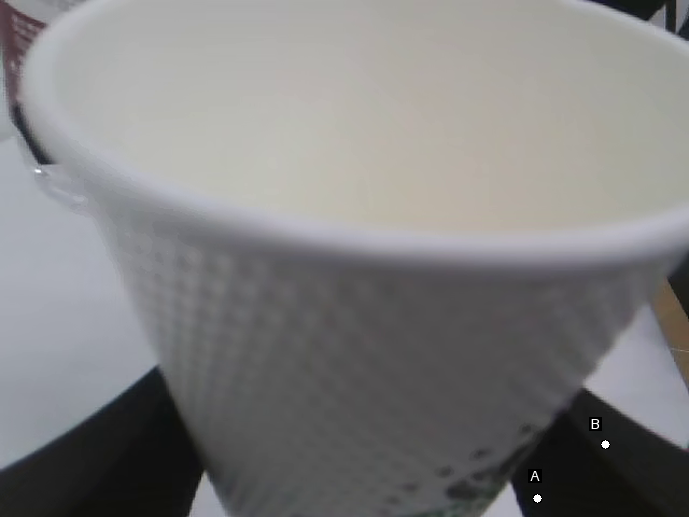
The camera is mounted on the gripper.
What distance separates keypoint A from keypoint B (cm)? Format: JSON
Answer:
{"result_cm": 2.7}
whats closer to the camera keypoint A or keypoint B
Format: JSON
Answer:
{"result": "keypoint B"}
